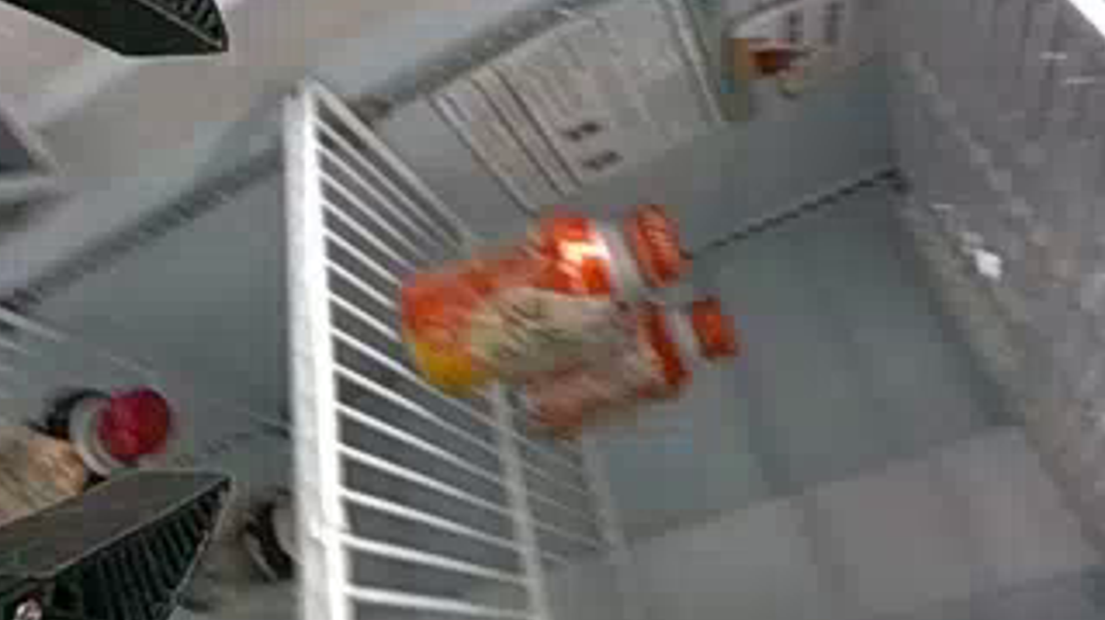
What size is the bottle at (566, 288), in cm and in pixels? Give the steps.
Physical span: about 12.9 cm
Edge pixels: (412, 354), (677, 242)
Span in the image = sqrt((677 - 412)^2 + (354 - 242)^2) = 288 px
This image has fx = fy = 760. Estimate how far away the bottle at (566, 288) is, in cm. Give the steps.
Distance = focal length * physical span / span in the image = 760 * 12.9 / 288 = 34.0 cm
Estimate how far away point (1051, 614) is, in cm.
42.3
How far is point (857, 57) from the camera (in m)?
0.444
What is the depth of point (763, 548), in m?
0.497
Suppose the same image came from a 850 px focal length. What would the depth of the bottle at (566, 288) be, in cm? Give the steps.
Distance = focal length * physical span / span in the image = 850 * 12.9 / 288 = 38.1 cm
